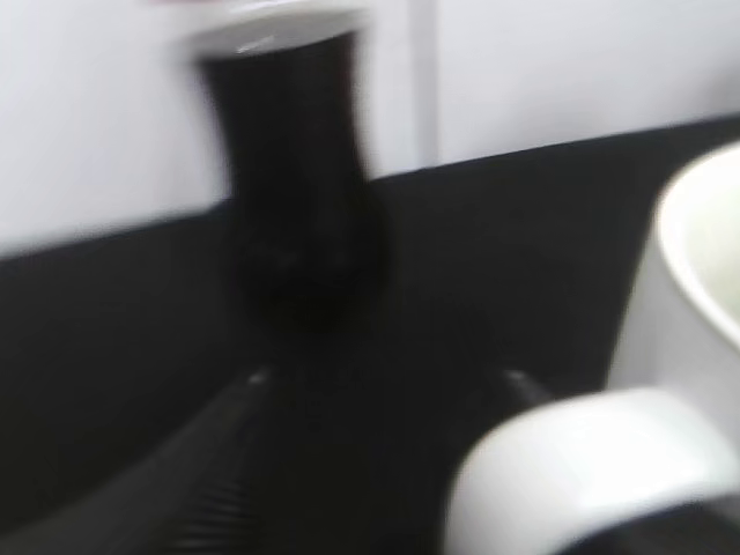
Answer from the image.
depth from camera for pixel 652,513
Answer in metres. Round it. 0.07 metres
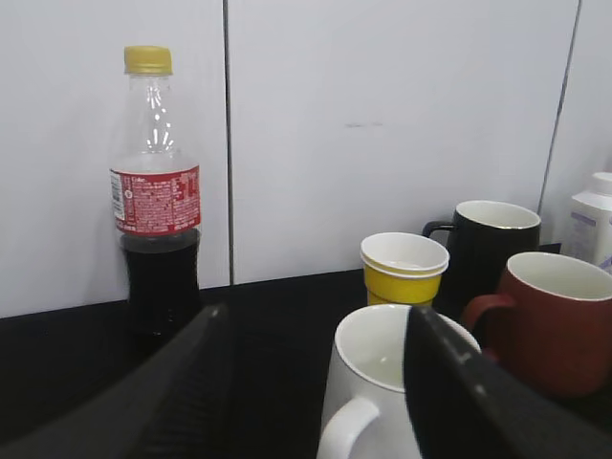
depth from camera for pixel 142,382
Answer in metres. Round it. 0.08 metres
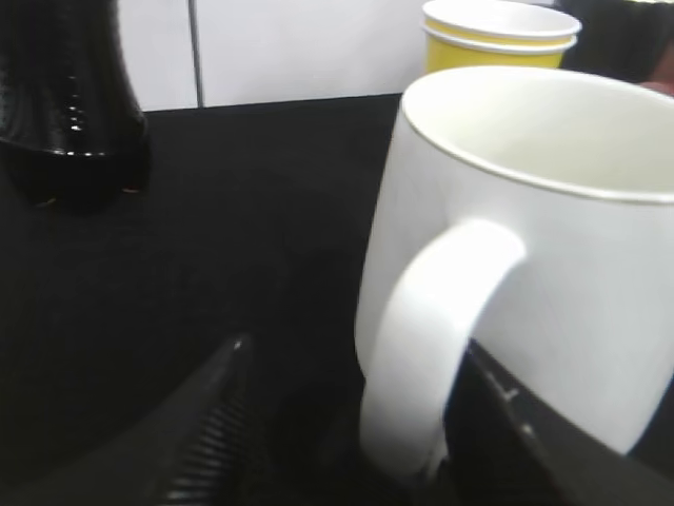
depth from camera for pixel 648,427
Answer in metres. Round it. 0.14 metres
